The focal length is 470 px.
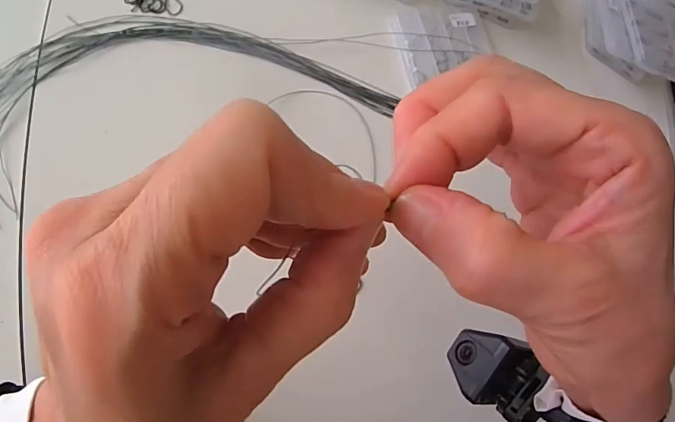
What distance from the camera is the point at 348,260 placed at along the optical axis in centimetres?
10.0

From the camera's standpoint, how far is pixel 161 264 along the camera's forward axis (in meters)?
0.068

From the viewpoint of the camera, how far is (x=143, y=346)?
70 millimetres

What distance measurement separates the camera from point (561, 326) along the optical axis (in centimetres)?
9.6

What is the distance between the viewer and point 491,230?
0.305ft

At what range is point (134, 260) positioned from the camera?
0.068 meters

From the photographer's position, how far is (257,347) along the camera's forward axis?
0.096 metres

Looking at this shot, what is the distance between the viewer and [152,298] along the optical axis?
0.068m

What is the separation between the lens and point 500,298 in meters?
0.095
